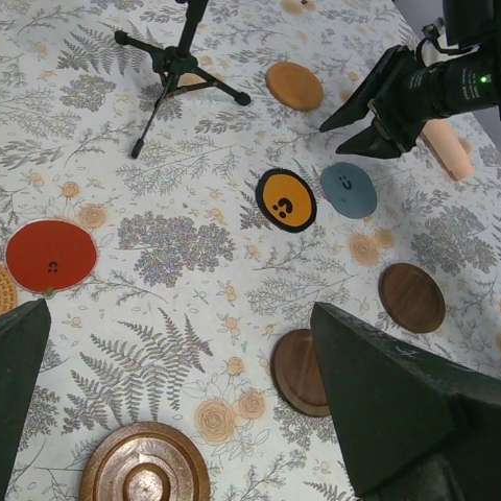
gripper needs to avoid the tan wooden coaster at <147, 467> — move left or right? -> Right.
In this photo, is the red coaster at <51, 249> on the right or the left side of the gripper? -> Left.
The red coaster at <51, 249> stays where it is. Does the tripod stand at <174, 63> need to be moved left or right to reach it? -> Left.
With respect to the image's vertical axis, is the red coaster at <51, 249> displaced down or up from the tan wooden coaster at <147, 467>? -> Up.
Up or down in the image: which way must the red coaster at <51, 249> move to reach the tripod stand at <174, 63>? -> Up.
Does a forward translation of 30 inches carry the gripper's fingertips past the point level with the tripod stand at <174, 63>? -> Yes.
